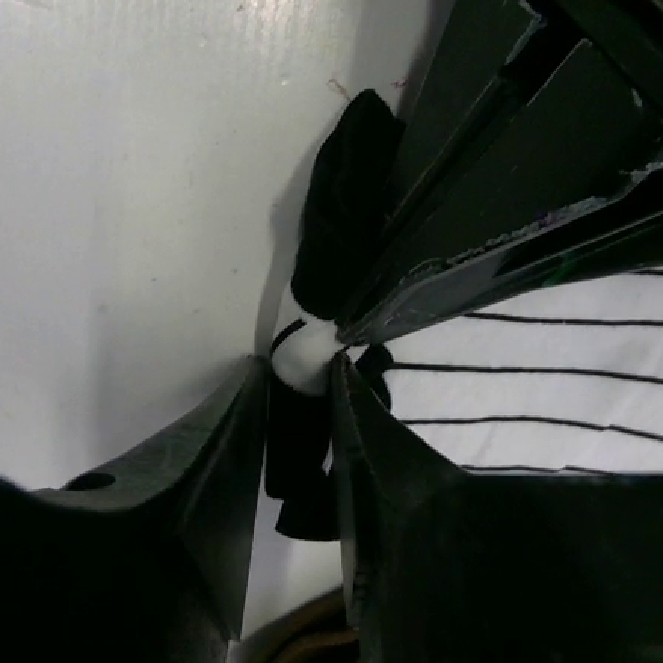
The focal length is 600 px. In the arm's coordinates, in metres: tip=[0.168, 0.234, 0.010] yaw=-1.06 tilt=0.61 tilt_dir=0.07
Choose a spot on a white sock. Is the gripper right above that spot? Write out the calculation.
White sock: pixel (577, 376)
Where the gripper would land: (296, 371)
Gap right in the picture: about 0.089 m
Gap up in the picture: about -0.017 m
Picture right, in the arm's axes = (cos(yaw), sin(yaw)) = (cos(-1.06), sin(-1.06)) = (0.489, -0.872)
Picture up, in the arm's axes = (-sin(yaw), cos(yaw)) = (0.872, 0.489)
Move = gap right * picture right + gap up * picture up = 0.089 * (0.489, -0.872) + (-0.017) * (0.872, 0.489) = (0.029, -0.086) m
Goal = tip + move = (0.168, 0.234) + (0.029, -0.086) = (0.197, 0.148) m
Distance to move = sqrt(0.029^2 + (-0.086)^2) = 0.091 m
Lined up (within 0.02 m)? 0.091 >= 0.02, so no
